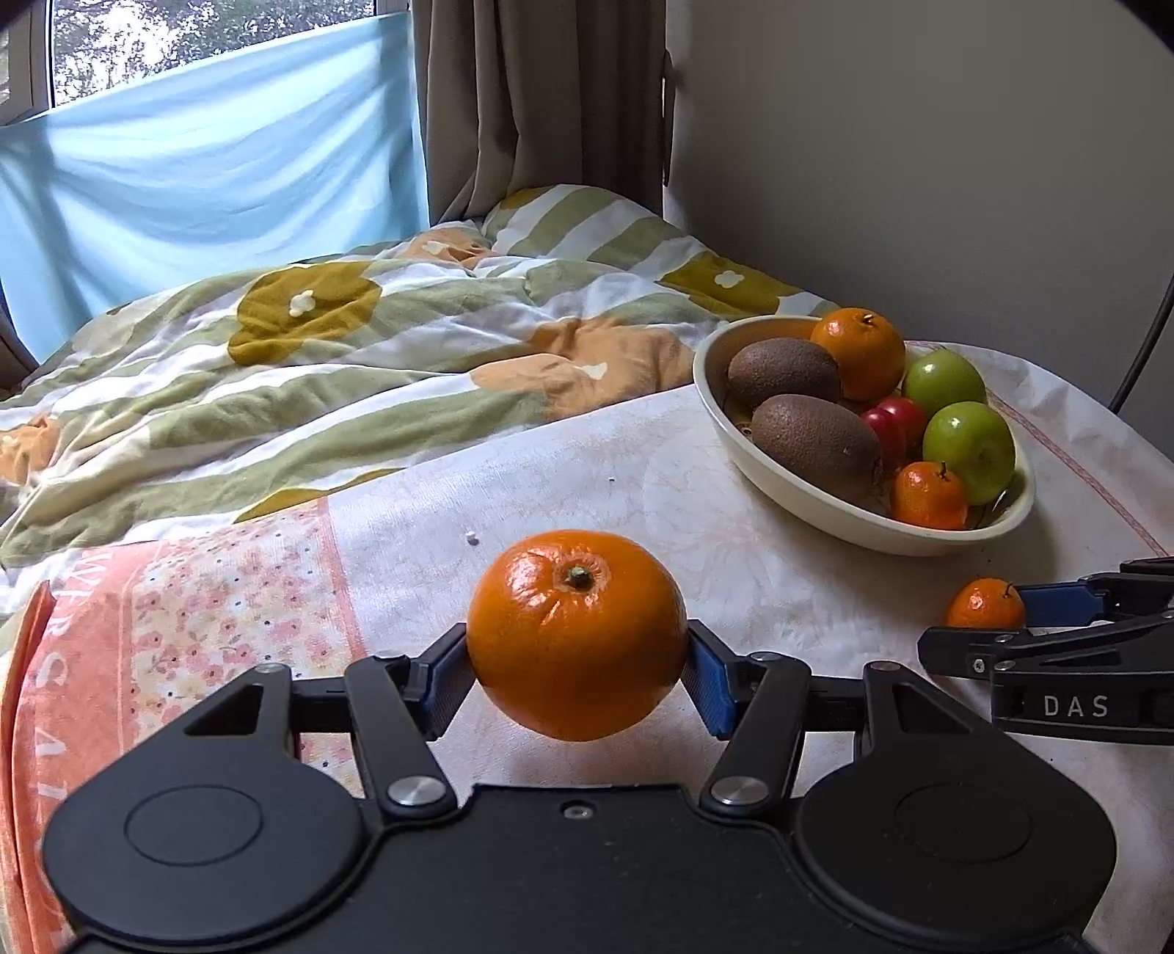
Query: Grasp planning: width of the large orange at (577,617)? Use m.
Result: 0.051 m.
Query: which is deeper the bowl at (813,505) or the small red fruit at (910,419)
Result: The small red fruit.
